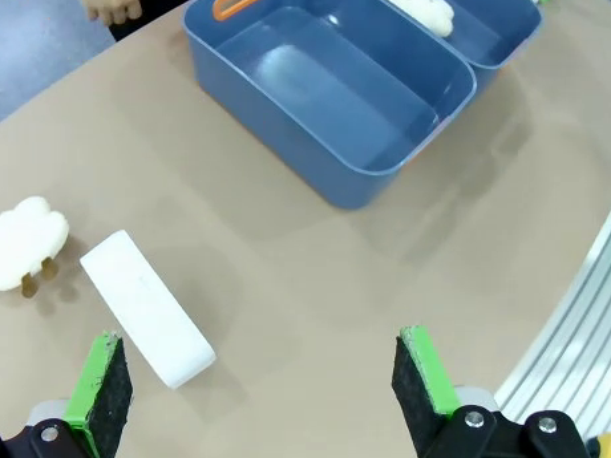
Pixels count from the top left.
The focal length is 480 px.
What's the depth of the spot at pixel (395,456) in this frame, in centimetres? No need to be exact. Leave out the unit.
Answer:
41
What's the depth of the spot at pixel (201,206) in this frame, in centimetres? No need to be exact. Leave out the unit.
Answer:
48
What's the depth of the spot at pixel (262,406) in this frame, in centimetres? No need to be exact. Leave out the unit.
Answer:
41
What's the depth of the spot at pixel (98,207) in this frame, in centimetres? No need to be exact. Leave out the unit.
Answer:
46
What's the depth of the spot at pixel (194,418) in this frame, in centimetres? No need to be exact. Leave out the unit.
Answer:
40
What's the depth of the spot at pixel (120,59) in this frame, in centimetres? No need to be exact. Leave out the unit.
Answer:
53
